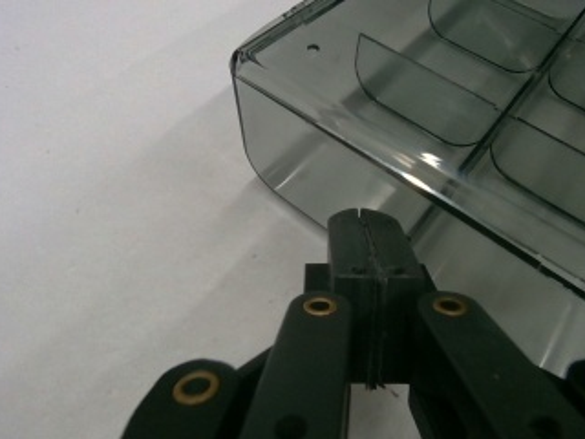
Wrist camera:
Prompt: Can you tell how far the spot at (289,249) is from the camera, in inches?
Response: Approximately 5.0 inches.

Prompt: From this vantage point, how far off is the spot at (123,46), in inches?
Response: Close to 7.0 inches.

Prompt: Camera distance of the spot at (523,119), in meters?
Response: Approximately 0.163 meters.

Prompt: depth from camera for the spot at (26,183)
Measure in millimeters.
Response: Approximately 139 millimeters.

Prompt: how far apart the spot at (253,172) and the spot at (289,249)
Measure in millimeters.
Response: I'd say 33 millimeters.

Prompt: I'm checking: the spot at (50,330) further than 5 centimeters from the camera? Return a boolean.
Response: True

